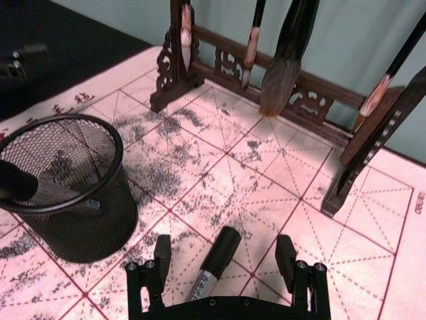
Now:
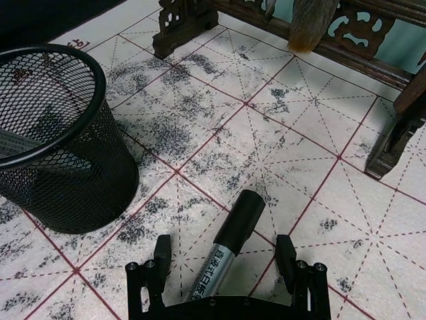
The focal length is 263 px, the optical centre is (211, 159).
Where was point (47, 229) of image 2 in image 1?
[59, 259]
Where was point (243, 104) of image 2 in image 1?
[225, 153]
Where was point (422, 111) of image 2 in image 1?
[357, 166]
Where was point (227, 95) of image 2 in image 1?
[212, 145]
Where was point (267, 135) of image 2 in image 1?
[243, 180]
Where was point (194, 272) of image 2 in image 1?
[183, 294]
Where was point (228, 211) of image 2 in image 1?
[212, 243]
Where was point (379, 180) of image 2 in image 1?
[332, 217]
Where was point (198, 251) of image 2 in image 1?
[187, 276]
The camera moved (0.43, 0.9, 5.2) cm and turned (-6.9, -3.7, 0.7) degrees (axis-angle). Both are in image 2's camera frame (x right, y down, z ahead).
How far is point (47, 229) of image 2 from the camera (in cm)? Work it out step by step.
Match in image 1: (59, 259)
Lens distortion: small
Corrected for the turn = (59, 259) rotated by (6.9, 3.7, -0.7) degrees = (87, 223)
Parallax in x = 87 - 47 = 40 px
Pixels from centre = 87 - 211 = -124 px
Depth = (focal length * move right - pixels from centre * move ahead) / parallax = (263 * 0.43 - (-124) * 5.2) / 40 = (113.09 - (-644.8)) / 40 = 757.89 / 40 = 18.9 cm
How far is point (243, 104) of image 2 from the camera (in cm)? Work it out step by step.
Match in image 1: (225, 153)
Lens distortion: small
Corrected for the turn = (225, 153) rotated by (6.9, 3.7, -0.7) degrees = (242, 121)
Parallax in y = 121 - 104 = 17 px
Pixels from centre = 121 - 159 = -38 px
Depth = (focal length * move down - pixels from centre * move ahead) / parallax = (263 * 0.9 - (-38) * 5.2) / 17 = (236.7 - (-197.6)) / 17 = 434.3 / 17 = 25.5 cm
